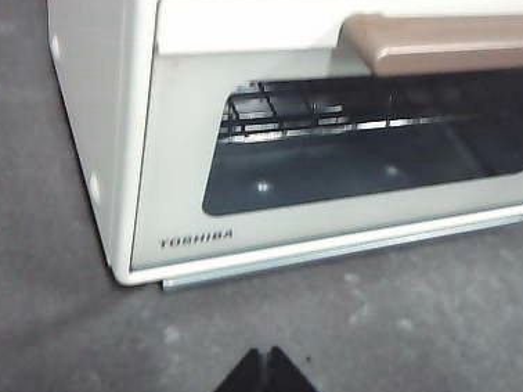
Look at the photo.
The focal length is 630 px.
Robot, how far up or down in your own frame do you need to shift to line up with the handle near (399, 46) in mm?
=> 47 mm up
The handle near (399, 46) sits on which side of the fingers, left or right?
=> right
